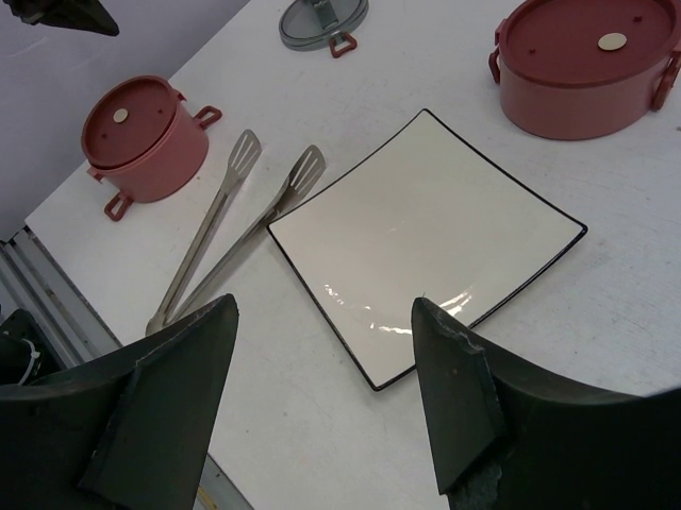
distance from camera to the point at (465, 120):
455 mm.
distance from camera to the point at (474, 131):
444 mm.
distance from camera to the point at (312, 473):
331 mm.
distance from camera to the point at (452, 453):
99 mm.
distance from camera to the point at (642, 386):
287 mm.
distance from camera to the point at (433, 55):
523 mm.
